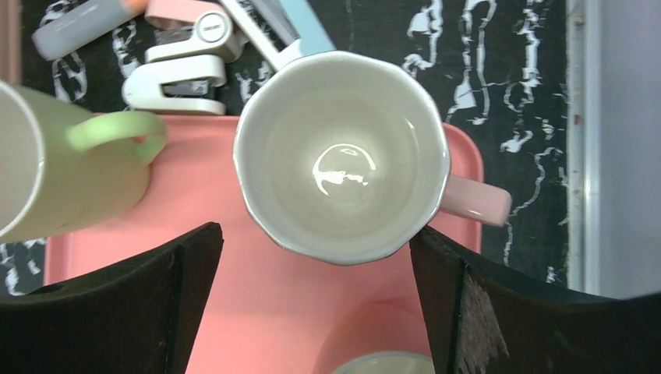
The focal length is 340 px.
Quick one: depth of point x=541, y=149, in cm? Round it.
24 cm.
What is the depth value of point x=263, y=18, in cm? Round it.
23 cm.
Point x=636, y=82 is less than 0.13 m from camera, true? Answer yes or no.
No.
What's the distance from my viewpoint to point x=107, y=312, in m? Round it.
0.07 m.
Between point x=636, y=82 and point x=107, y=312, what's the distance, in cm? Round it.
32 cm.
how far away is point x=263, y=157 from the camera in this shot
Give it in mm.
116 mm.
